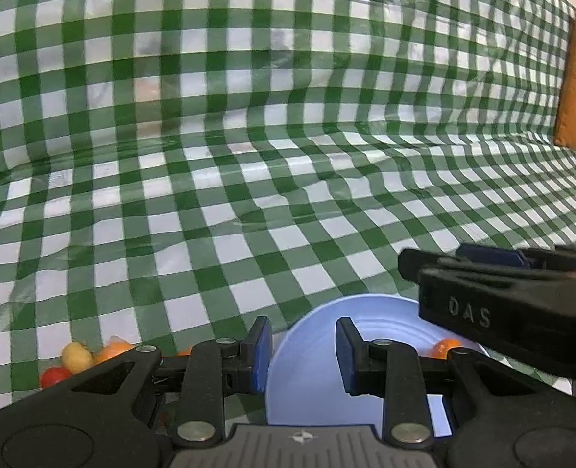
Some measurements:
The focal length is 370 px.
more distant: pixel (449, 313) or pixel (424, 197): Pixel (424, 197).
proximity winner pixel (429, 170) vs pixel (46, 199): Pixel (46, 199).
measured depth of pixel (537, 44): 65.1 centimetres.
